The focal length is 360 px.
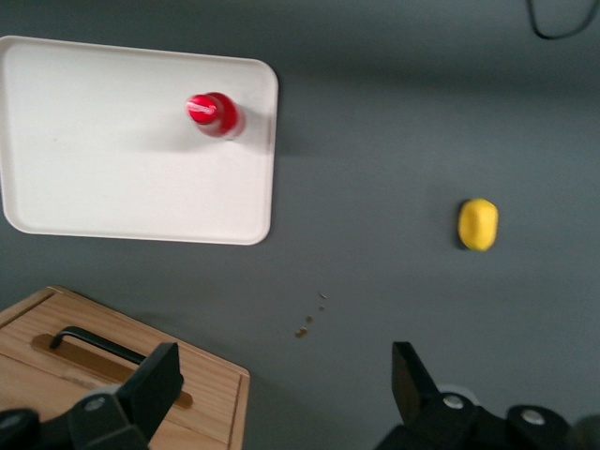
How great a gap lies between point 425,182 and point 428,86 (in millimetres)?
143

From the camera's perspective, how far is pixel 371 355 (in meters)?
0.624

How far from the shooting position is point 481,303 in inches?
24.42

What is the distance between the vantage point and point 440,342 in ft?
2.067

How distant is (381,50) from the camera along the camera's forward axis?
1.704 feet

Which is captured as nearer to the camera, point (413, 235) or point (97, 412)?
point (97, 412)

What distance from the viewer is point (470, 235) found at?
1.835 feet

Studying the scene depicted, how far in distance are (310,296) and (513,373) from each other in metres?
0.409

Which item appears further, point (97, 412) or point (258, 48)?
point (258, 48)

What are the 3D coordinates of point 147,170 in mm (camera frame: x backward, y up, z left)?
(-528, 81, 230)

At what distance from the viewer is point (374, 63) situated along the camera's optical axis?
0.523 metres

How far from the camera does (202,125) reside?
14.11 inches

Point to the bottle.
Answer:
(214, 115)

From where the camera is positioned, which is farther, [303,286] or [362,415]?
[362,415]

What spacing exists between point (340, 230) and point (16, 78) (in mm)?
503

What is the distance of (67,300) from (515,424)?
605mm

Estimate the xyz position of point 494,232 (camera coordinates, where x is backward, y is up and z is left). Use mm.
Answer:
(-551, -10, -292)

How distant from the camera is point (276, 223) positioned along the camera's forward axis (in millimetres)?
562
